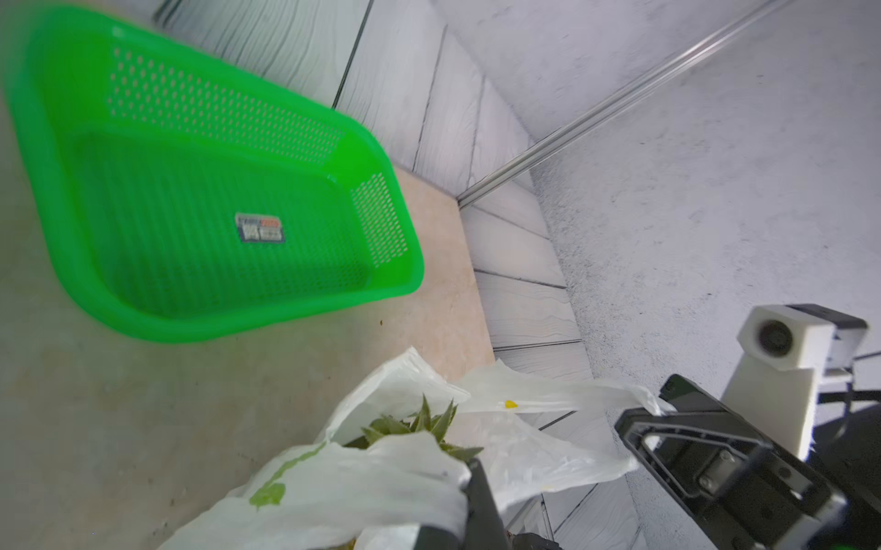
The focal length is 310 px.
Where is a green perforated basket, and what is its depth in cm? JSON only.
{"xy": [221, 207], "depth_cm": 35.9}
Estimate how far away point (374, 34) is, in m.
0.466
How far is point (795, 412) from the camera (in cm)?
18.7
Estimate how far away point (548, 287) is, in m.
0.781
